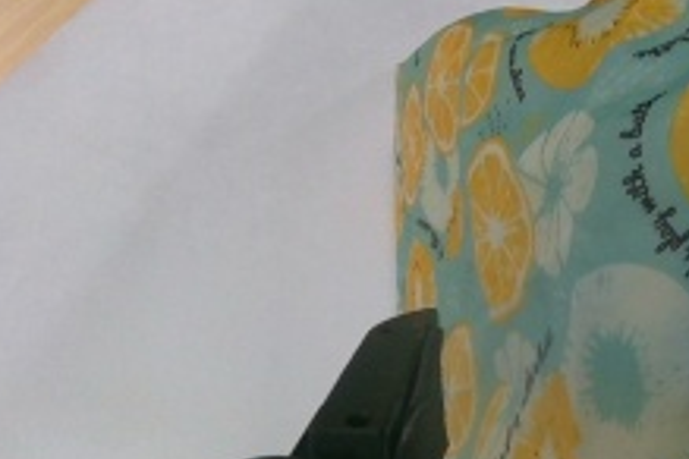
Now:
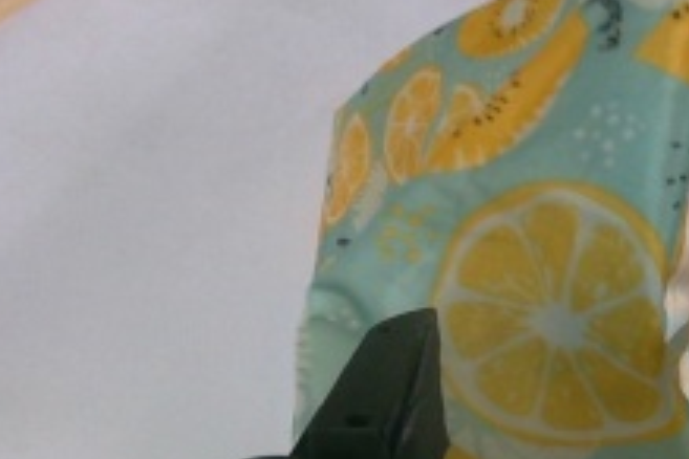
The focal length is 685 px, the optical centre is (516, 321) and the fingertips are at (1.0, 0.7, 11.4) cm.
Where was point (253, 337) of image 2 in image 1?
[331, 329]
